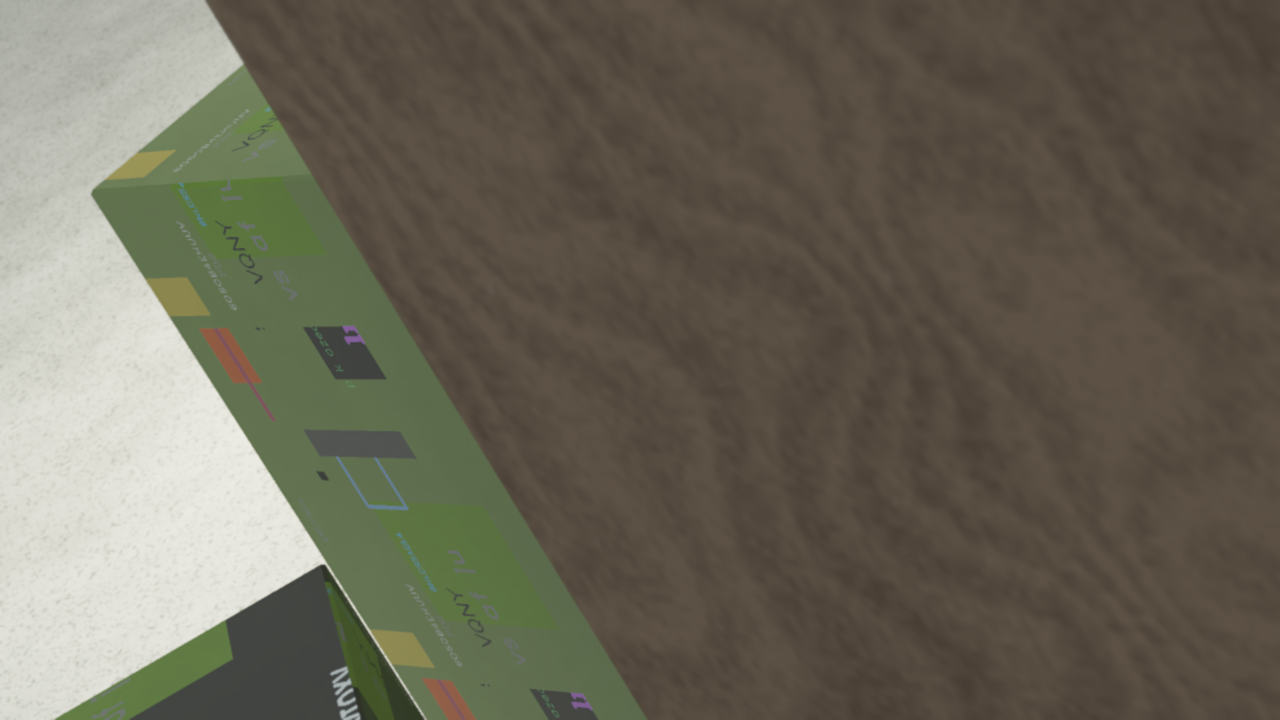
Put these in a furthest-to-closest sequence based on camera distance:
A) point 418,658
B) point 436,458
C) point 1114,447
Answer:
point 418,658, point 436,458, point 1114,447

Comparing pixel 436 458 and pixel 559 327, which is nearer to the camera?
pixel 559 327

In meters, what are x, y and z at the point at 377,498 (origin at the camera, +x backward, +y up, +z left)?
(-0.948, -0.031, 0.058)

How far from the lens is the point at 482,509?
0.92m

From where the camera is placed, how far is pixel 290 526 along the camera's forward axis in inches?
51.69

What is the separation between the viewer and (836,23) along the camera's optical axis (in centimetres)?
50.1

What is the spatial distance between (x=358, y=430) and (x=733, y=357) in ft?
1.24

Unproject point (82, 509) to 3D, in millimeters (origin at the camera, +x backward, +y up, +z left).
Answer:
(-1418, -50, 185)

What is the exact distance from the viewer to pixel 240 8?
59.0 centimetres

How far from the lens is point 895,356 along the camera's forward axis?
1.761ft

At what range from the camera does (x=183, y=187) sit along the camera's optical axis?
3.007 feet

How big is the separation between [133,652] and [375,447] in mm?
377

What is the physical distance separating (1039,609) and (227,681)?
28.3cm

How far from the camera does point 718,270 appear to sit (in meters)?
0.55

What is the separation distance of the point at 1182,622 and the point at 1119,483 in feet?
0.07

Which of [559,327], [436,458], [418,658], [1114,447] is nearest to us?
[1114,447]

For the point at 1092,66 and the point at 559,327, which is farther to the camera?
the point at 559,327

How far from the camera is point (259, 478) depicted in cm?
136.1

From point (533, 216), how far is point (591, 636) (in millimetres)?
357

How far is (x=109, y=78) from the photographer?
1855mm

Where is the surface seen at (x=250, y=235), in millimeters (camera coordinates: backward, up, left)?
(-910, 26, 83)

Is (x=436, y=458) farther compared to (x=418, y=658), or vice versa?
(x=418, y=658)
